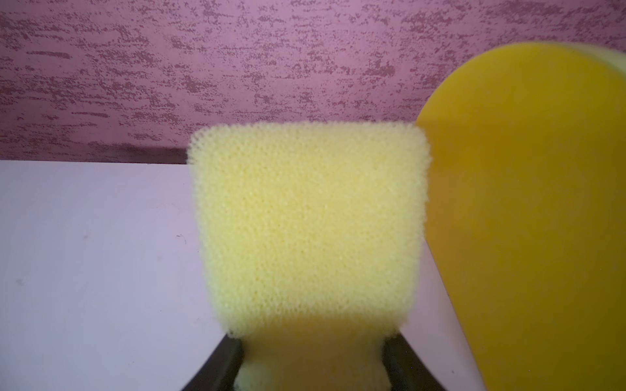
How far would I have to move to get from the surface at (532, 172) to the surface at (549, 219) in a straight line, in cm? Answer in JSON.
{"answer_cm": 2.0}

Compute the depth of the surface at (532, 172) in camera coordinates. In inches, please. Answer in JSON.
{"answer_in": 3.8}

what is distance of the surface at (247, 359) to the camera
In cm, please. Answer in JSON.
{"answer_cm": 7.2}

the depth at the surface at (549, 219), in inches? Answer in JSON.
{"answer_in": 3.6}

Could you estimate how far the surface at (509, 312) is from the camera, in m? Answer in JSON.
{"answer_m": 0.108}

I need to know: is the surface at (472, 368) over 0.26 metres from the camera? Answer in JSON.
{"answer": false}

